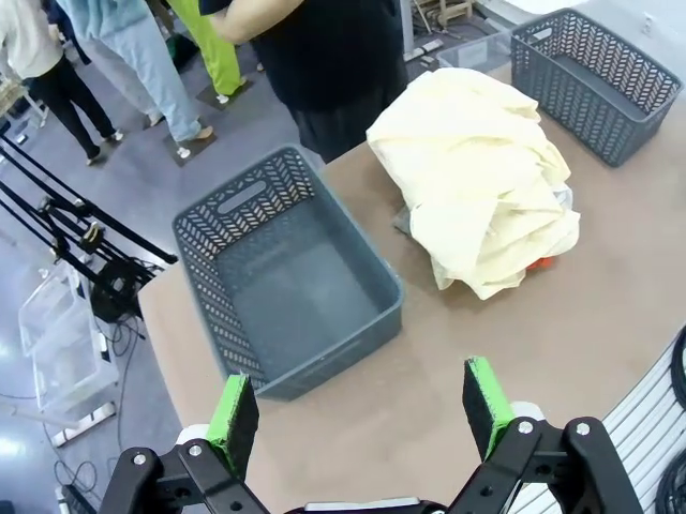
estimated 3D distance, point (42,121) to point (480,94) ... 174.9 inches
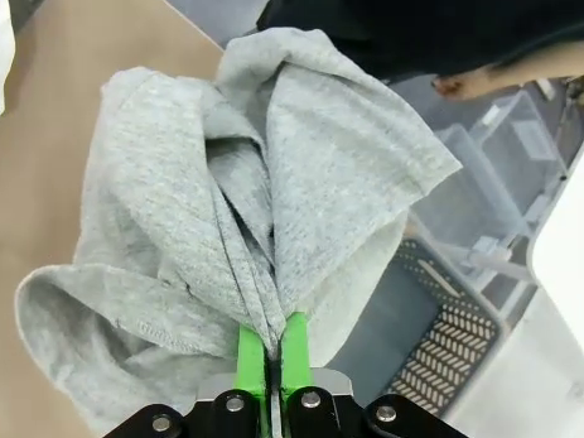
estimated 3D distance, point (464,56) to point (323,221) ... 21.7 inches
